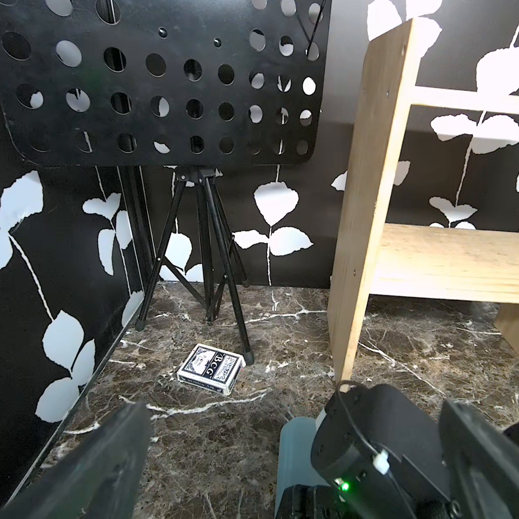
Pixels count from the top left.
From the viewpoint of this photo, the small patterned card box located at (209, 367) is 491 mm away.
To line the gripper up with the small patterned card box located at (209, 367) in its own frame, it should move 150 mm left and 296 mm down.
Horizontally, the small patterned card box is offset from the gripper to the left.
